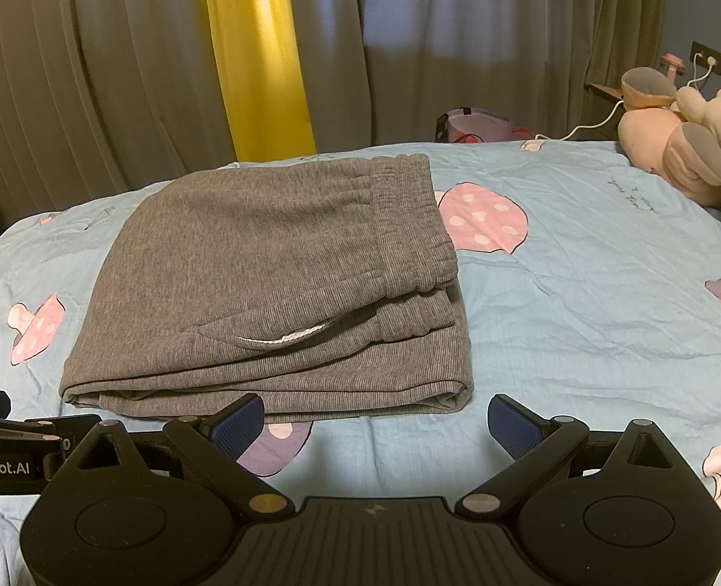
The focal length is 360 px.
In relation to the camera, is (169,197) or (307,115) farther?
(307,115)

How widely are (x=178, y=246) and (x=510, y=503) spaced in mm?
324

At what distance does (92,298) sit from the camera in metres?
0.277

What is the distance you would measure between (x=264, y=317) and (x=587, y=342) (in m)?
0.248

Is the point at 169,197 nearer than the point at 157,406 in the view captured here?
No

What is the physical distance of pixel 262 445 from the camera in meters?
0.223

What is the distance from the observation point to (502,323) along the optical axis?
10.82 inches

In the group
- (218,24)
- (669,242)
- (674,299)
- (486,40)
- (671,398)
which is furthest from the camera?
(486,40)

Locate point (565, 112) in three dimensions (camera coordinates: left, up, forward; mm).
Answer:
(-777, 714, 1113)

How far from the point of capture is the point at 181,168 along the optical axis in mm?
1117

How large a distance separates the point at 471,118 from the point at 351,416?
3.939ft

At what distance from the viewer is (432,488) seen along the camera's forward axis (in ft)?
0.640

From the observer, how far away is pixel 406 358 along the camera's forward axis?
22.9 centimetres

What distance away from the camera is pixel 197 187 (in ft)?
1.092

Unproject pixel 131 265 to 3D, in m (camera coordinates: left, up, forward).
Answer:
(0.212, 0.029, 0.287)

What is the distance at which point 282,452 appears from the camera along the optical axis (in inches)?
8.60

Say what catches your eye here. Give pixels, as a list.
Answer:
- pink plush toy (700, 144)

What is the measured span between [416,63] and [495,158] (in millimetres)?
780
